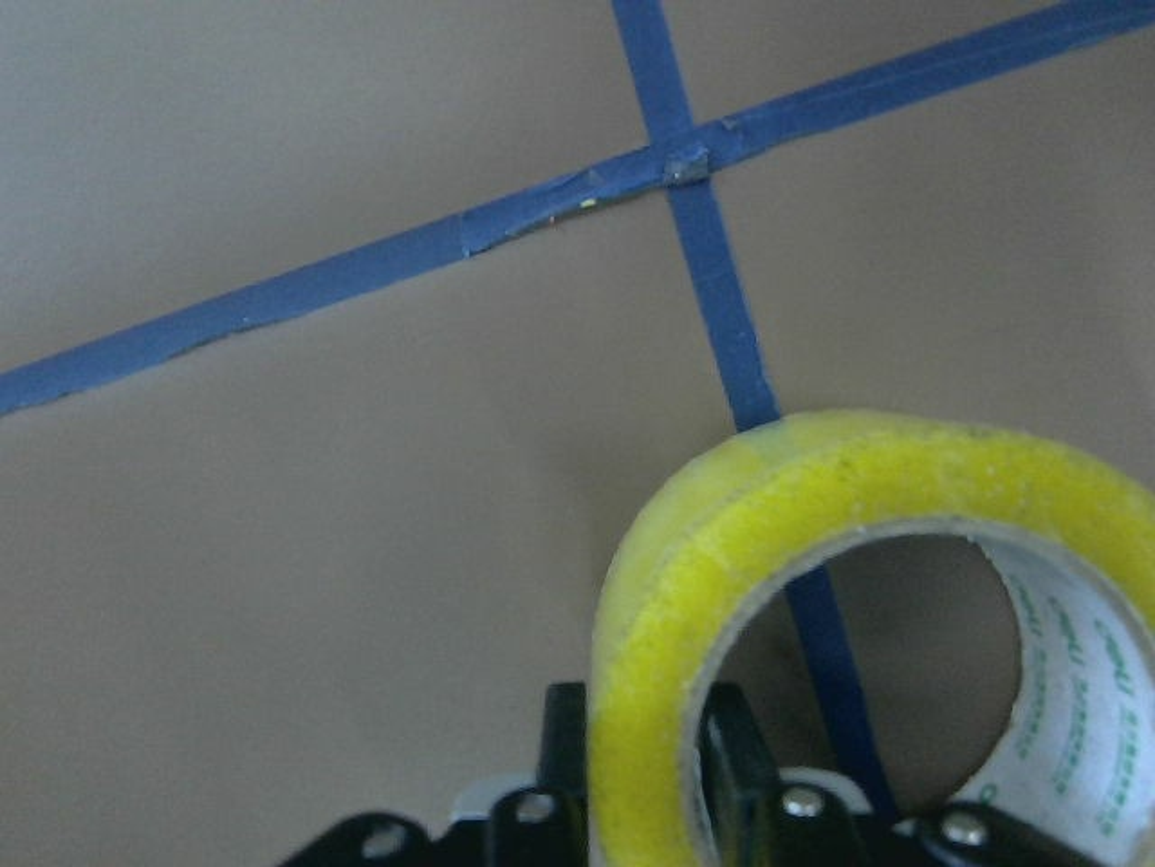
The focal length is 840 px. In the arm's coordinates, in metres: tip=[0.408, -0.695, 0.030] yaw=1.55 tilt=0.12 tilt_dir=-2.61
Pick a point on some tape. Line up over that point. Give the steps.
Tape: pixel (803, 488)
Where the gripper would land: (642, 735)
Gap right in the image ≈ 0.026 m
Gap up in the image ≈ 0.049 m
Image right, in the arm's axes = (cos(yaw), sin(yaw)) = (cos(1.55), sin(1.55)) = (0.021, 1.000)
Image up, in the arm's axes = (-sin(yaw), cos(yaw)) = (-1.000, 0.021)
Move = gap right · image right + gap up · image up = 0.026 · (0.021, 1.000) + 0.049 · (-1.000, 0.021) = (-0.048, 0.027) m
Goal = tip + move = (0.408, -0.695) + (-0.048, 0.027) = (0.360, -0.668) m
Length of the move = √((-0.048)² + 0.027²) = 0.055 m
Lined up before moving (within 0.02 m)? 0.055 ≥ 0.02, so no
